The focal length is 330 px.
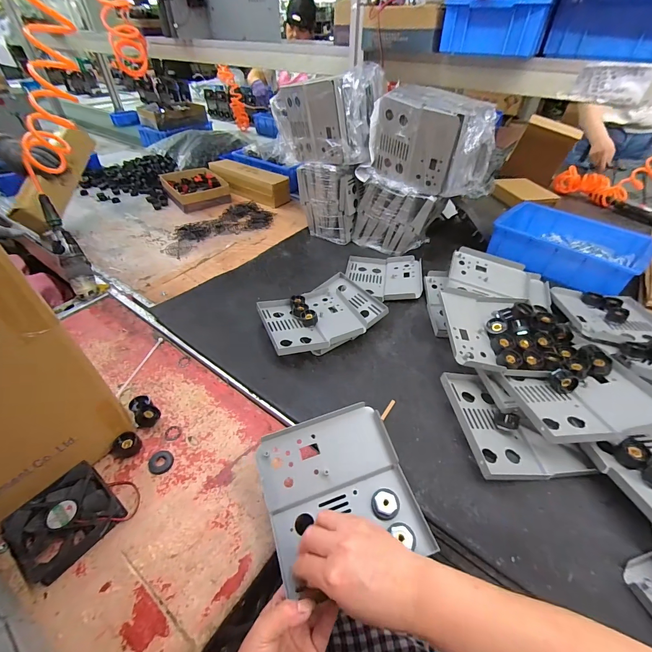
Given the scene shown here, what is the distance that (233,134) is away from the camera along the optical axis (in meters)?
1.380

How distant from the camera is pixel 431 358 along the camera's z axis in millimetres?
555

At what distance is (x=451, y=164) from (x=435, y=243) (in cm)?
24.8

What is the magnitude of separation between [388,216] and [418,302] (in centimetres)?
24.7

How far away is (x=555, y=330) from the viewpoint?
518 millimetres

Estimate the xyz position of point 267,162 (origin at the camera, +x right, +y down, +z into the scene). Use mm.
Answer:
(-203, -564, 1120)

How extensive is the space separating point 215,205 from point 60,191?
1.324 ft

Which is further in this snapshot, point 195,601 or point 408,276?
point 408,276

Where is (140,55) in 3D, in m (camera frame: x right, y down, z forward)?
(-0.623, -0.906, 1.089)

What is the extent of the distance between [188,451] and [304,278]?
0.445 m

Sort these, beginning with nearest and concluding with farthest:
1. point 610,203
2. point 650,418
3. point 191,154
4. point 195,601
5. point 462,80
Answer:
point 195,601 < point 650,418 < point 462,80 < point 610,203 < point 191,154

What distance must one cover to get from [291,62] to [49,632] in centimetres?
119.8

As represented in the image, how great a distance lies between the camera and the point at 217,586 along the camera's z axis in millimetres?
358

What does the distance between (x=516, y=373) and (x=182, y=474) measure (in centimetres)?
49.5

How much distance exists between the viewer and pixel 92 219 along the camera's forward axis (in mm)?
956

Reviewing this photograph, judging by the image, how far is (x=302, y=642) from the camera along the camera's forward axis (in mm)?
316

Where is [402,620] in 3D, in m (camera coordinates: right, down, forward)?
(0.060, 0.232, 0.257)

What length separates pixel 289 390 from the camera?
51.9cm

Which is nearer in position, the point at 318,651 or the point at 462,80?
the point at 318,651

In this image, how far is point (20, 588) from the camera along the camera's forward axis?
358mm

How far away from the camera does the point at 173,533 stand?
391 millimetres

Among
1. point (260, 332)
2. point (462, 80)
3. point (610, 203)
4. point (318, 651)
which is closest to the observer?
point (318, 651)

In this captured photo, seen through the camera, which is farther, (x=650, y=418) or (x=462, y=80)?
(x=462, y=80)
